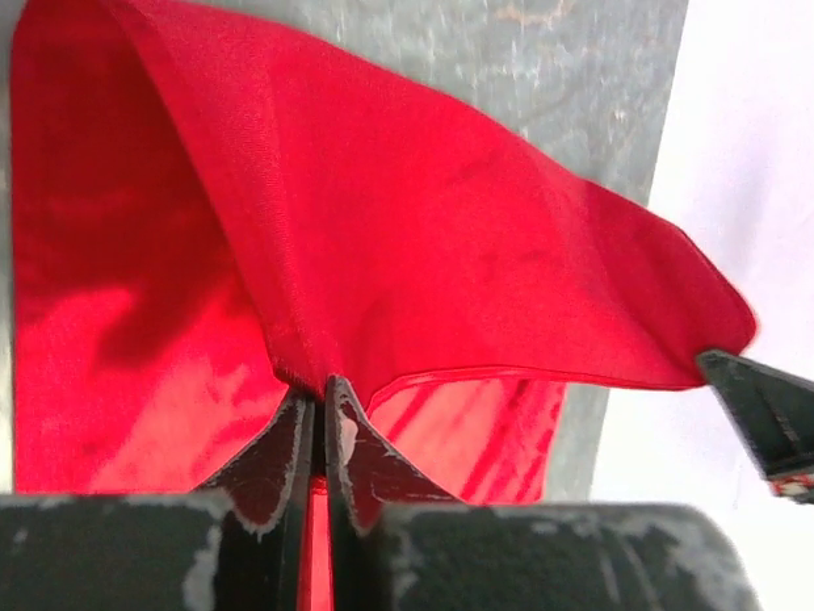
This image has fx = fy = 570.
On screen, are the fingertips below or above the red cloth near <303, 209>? Below
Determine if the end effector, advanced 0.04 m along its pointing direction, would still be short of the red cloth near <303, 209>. Yep
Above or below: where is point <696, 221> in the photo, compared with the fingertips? Above
